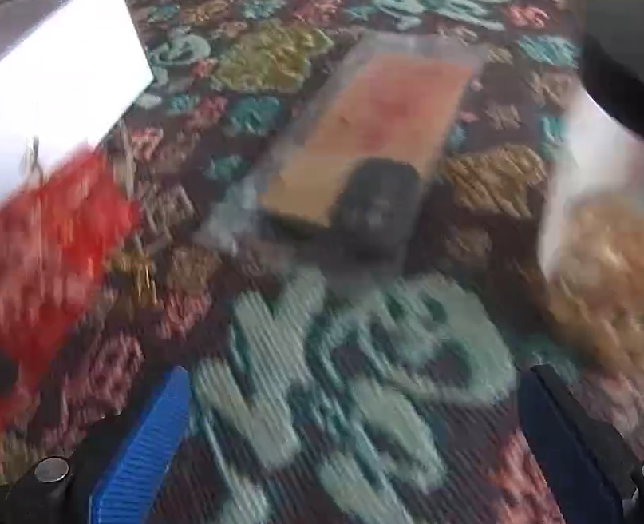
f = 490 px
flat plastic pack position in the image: [379, 130]
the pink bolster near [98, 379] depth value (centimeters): Not found
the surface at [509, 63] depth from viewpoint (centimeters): 28
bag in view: Yes
